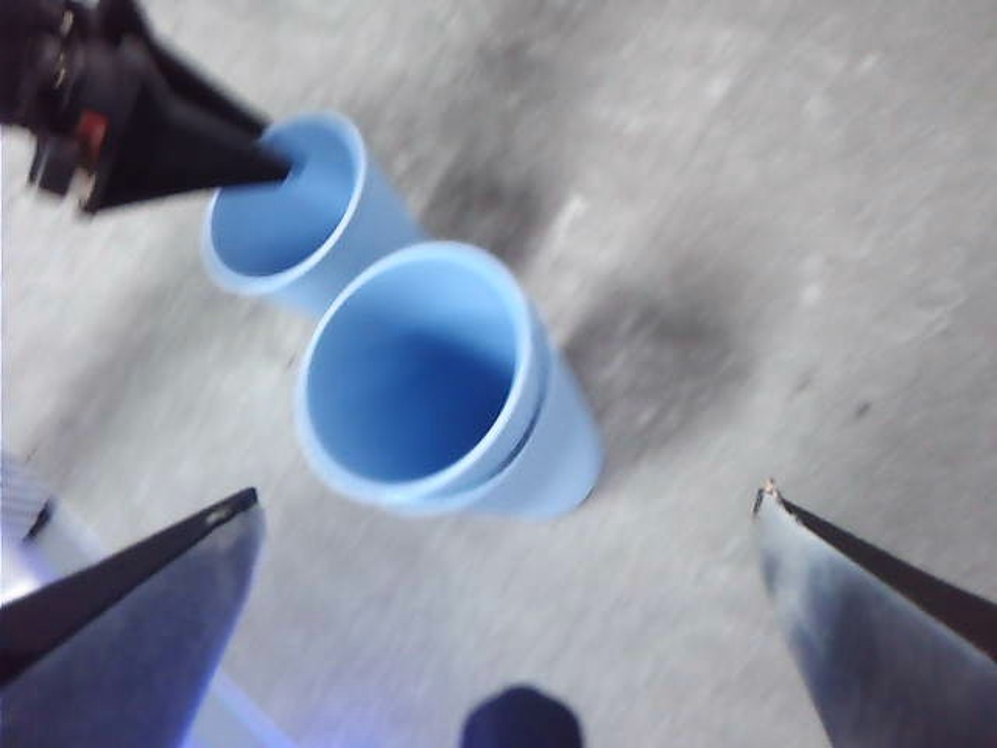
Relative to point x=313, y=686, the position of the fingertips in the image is higher.
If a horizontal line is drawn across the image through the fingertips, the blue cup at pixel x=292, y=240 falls above it.
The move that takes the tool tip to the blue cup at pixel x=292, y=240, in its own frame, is 10.9 cm to the left, 0.6 cm up and 23.7 cm forward.
